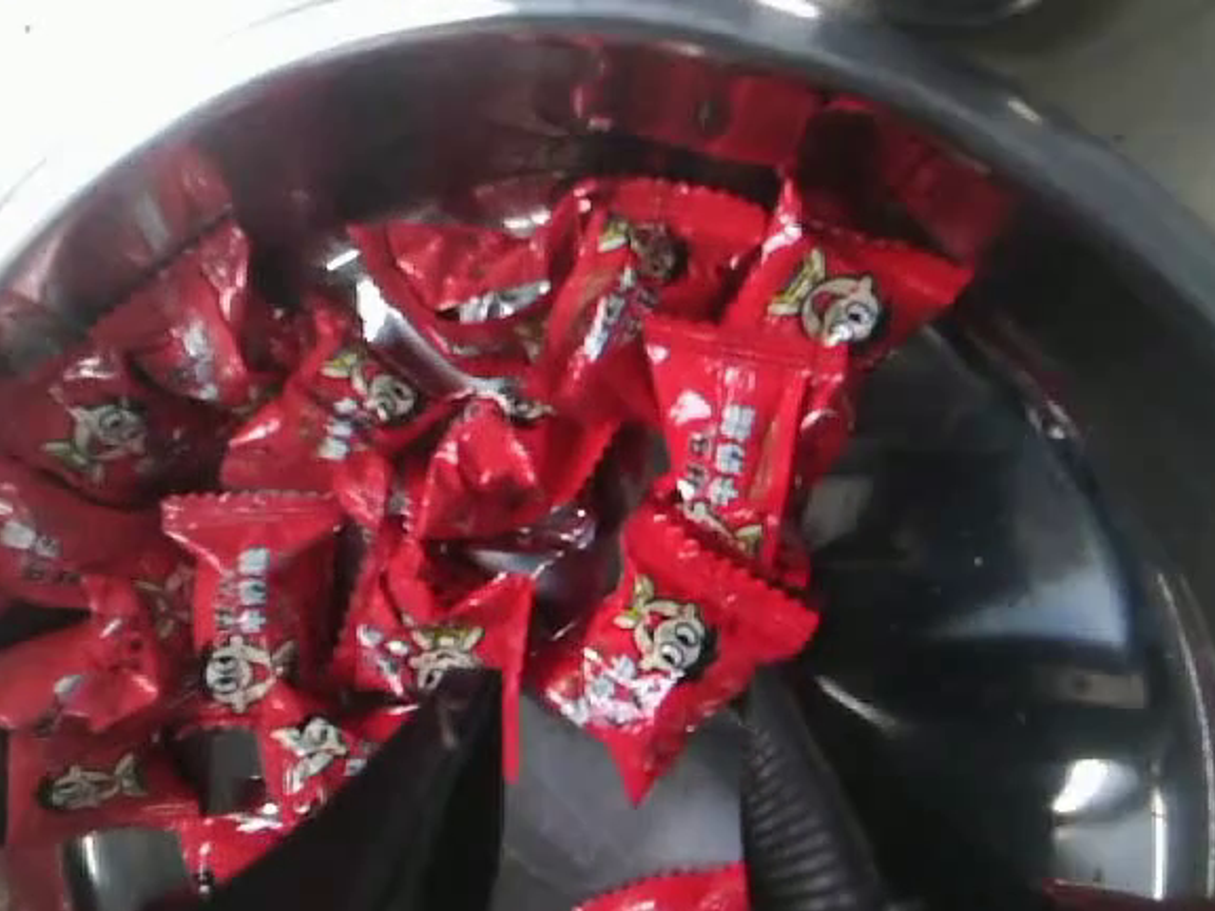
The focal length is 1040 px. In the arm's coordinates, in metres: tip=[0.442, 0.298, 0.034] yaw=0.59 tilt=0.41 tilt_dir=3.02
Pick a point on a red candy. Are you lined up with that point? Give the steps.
Red candy: at (676, 642)
Going straight down, the gripper lands at: (674, 686)
Error right in the image: about -0.001 m
Error up in the image: about 0.006 m
Image right, in the arm's axes = (cos(yaw), sin(yaw)) = (cos(0.59), sin(0.59)) = (0.831, 0.556)
Image up, in the arm's axes = (-sin(yaw), cos(yaw)) = (-0.556, 0.831)
Move = error right * image right + error up * image up = -0.001 * (0.831, 0.556) + 0.006 * (-0.556, 0.831) = (-0.004, 0.004) m
Goal = tip + move = (0.442, 0.298) + (-0.004, 0.004) = (0.438, 0.302) m
Length of the move = sqrt((-0.004)^2 + 0.004^2) = 0.006 m
Lined up (within 0.02 m)? 0.006 < 0.02, so yes
